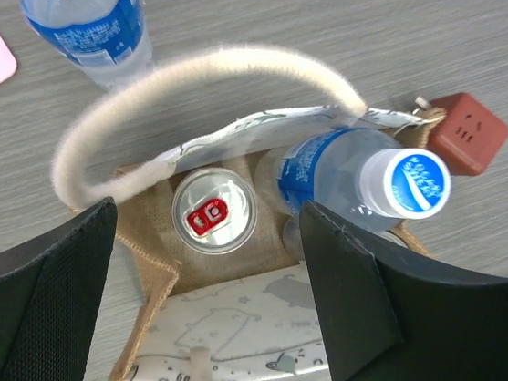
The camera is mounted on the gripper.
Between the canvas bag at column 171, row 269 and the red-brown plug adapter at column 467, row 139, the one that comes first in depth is the canvas bag.
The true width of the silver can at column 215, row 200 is 51 millimetres.
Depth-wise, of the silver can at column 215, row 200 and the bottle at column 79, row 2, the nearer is the bottle.
